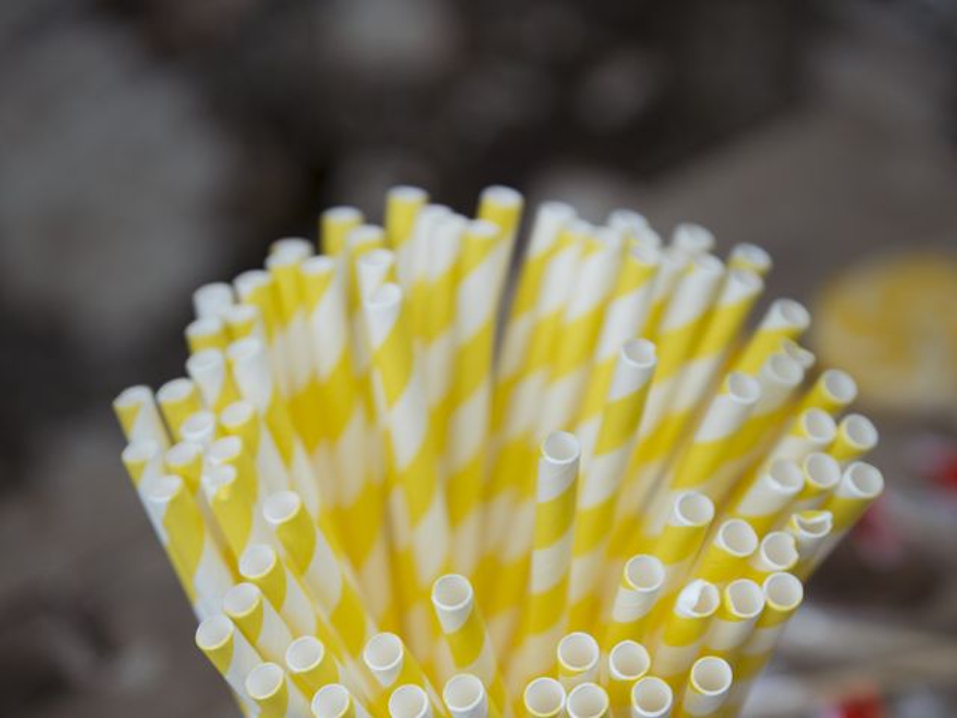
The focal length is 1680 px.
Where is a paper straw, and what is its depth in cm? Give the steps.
Location: (548, 554)
Edges: (533, 673), (562, 431)
Size in the image = √((562 - 533)² + (673 - 431)²) = 244 px
Real size ≈ 3.9 cm
Depth = focal length · real size / size in the image = 1680 · 3.9 / 244 = 26.9 cm
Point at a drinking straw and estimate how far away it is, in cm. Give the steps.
Location: (407, 458)
Edges: (386, 284), (428, 652)
Size in the image = √((428 - 386)² + (652 - 284)²) = 370 px
Real size ≈ 6.2 cm
Depth = focal length · real size / size in the image = 1680 · 6.2 / 370 = 28.2 cm
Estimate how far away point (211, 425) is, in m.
0.270
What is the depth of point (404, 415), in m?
0.279
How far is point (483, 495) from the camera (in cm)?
31.0
